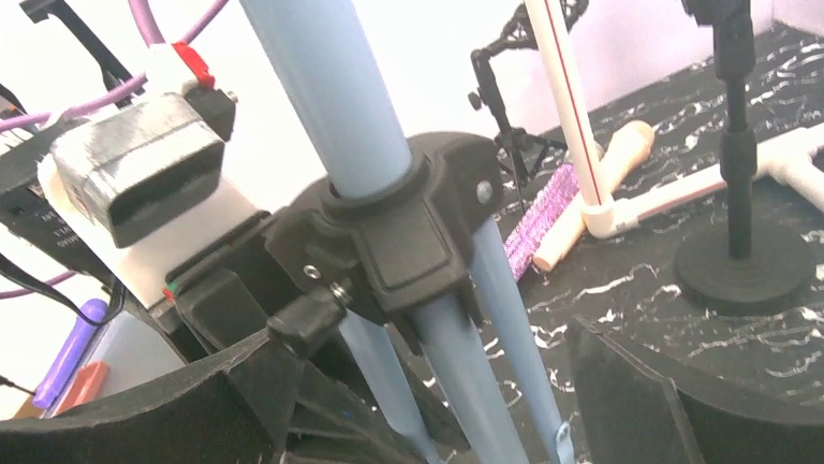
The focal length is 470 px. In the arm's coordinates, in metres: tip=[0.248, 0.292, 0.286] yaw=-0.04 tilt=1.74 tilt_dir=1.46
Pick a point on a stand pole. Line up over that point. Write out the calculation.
Stand pole: pixel (310, 34)
Going straight down, the gripper lands: below the image
Error right in the image ≈ 0.011 m
Error up in the image ≈ -0.010 m (measured in the arm's xy plane; from this camera angle, the point appears above the landing spot)
Image right, in the arm's axes = (cos(yaw), sin(yaw)) = (cos(-0.04), sin(-0.04)) = (0.999, -0.040)
Image up, in the arm's axes = (-sin(yaw), cos(yaw)) = (0.040, 0.999)
Move = error right * image right + error up * image up = 0.011 * (0.999, -0.040) + (-0.010) * (0.040, 0.999) = (0.011, -0.010) m
Target = tip + move = (0.248, 0.292) + (0.011, -0.010) = (0.259, 0.282) m
Distance to move = sqrt(0.011^2 + (-0.010)^2) = 0.015 m
Lined up already (within 0.02 m)? 0.015 < 0.02, so yes
